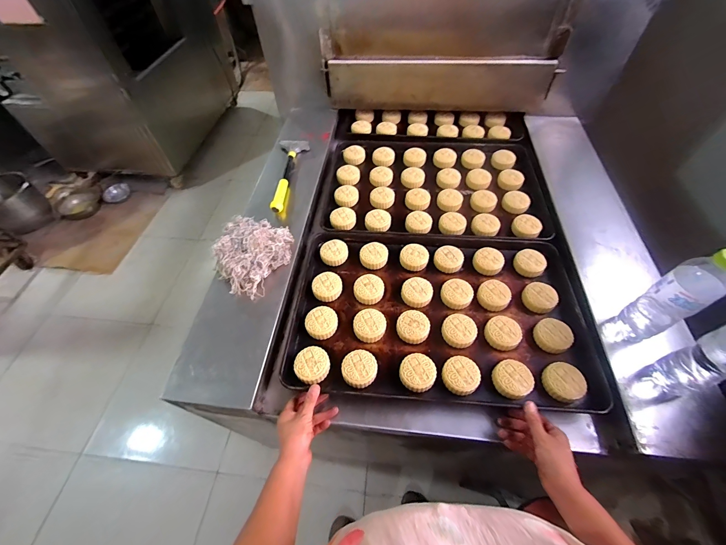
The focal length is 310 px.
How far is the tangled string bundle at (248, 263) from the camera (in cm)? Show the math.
Edges: (253, 217), (253, 300)
Actual span ~ 19.3 cm
Span in pixels = 300 - 217 = 83 px
Depth = focal length * actual span / span in pixels = 310 * 19.3 / 83 = 72.1 cm
